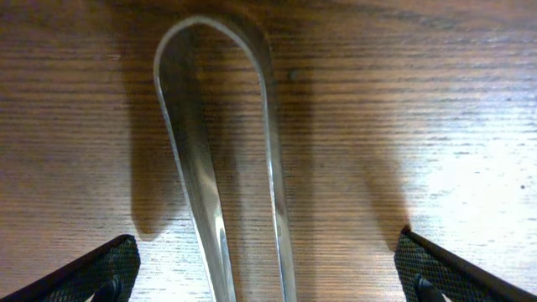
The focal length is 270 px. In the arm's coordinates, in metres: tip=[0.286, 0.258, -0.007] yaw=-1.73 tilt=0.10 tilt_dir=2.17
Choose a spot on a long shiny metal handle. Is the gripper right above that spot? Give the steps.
Long shiny metal handle: pixel (176, 82)
Going straight down, the gripper lands at: (267, 239)
Offset right in the image ~ -0.024 m
Offset up in the image ~ 0.056 m
Image right, in the arm's axes = (cos(yaw), sin(yaw)) = (cos(-1.73), sin(-1.73)) = (-0.159, -0.987)
Image up, in the arm's axes = (-sin(yaw), cos(yaw)) = (0.987, -0.159)
Move = offset right * image right + offset up * image up = -0.024 * (-0.159, -0.987) + 0.056 * (0.987, -0.159) = (0.059, 0.015) m
Target = tip + move = (0.286, 0.258) + (0.059, 0.015) = (0.345, 0.273) m
Distance to move = sqrt(0.059**2 + 0.015**2) = 0.061 m
Lined up (within 0.02 m)? 0.061 >= 0.02, so no
